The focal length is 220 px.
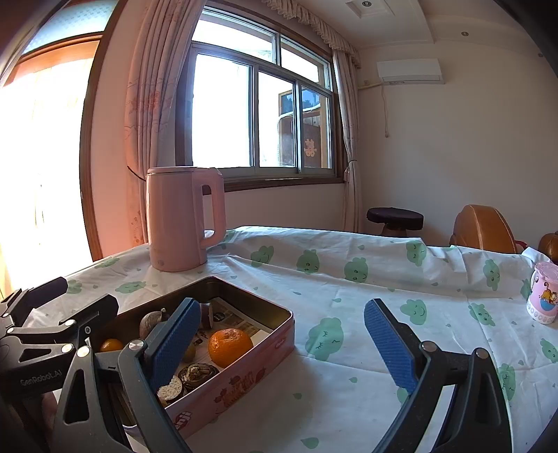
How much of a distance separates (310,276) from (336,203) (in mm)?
1995

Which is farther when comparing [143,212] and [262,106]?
[262,106]

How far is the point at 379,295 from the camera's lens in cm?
30.6

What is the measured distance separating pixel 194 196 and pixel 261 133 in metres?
1.33

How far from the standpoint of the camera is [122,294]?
0.30 meters

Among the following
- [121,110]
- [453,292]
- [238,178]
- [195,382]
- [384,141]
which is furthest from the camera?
[384,141]

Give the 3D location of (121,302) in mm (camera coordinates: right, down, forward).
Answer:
(-272, 107, 278)

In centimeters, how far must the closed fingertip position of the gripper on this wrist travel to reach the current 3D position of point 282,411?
11.0

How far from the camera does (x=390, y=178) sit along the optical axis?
2167mm

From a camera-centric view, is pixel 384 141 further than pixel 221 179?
Yes

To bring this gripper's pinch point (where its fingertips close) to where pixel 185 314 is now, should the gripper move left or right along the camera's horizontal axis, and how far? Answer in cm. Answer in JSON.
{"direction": "left", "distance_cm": 4.7}

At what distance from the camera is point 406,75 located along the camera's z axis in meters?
1.55

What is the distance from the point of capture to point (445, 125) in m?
1.54

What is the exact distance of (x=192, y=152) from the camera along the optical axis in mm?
1140

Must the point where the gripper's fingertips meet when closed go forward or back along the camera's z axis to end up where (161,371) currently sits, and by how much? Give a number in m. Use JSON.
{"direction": "back", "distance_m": 0.068}

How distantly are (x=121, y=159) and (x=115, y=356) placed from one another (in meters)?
1.08

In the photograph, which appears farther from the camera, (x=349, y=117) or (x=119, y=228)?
(x=349, y=117)

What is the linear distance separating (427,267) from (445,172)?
218.7cm

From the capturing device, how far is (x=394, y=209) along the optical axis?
1989 mm

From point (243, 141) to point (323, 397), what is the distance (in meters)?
1.54

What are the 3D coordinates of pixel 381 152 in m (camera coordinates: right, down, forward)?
(1.166, -1.025, 2.159)

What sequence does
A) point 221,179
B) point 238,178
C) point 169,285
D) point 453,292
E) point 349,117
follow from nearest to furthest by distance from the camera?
1. point 453,292
2. point 169,285
3. point 221,179
4. point 238,178
5. point 349,117

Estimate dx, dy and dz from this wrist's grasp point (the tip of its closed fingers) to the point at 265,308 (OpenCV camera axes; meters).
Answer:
(-0.020, 0.043, 0.111)

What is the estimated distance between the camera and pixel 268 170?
1574 millimetres

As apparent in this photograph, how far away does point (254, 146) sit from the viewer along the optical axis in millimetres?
1429

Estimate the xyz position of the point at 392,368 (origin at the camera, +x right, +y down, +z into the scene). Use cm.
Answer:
(4.3, 5.0, 6.4)

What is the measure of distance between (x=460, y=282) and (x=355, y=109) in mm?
2370
